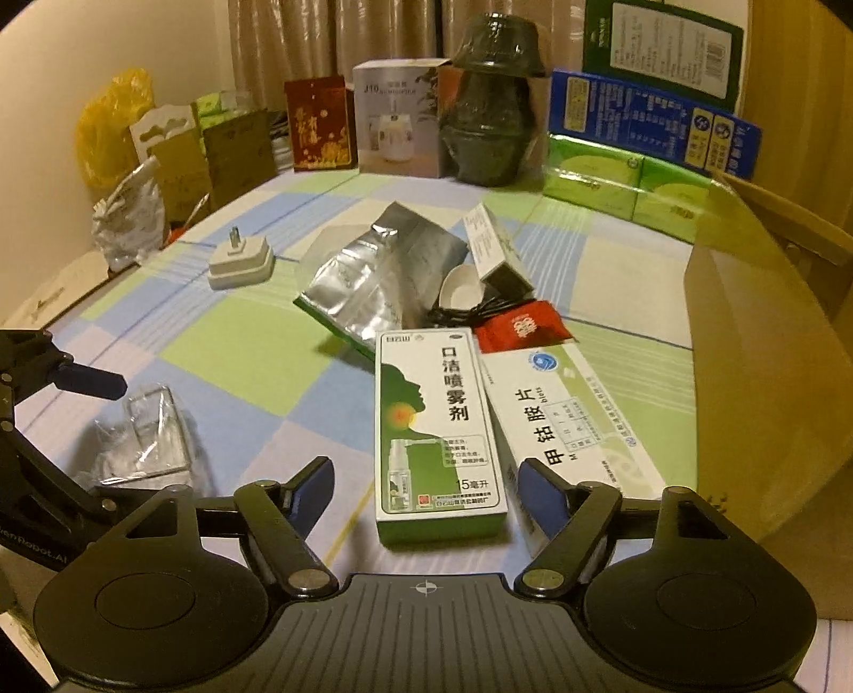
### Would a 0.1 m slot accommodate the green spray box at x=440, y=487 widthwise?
yes

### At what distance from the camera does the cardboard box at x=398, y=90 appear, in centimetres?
45.4 cm

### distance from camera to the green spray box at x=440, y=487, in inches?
6.3 in

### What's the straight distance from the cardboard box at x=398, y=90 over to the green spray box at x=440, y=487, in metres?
0.525 m

